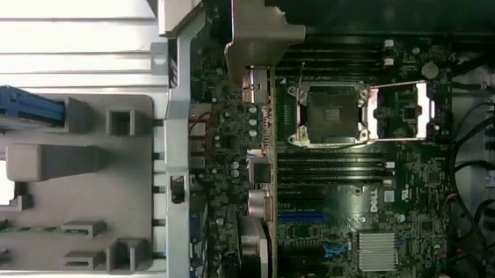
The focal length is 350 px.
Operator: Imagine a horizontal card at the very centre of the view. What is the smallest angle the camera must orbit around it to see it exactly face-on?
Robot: 3°
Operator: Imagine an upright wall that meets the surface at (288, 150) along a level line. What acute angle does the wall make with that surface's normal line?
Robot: 1°
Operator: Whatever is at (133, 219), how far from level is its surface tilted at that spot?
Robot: 1°
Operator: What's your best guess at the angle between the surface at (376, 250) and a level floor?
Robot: 1°
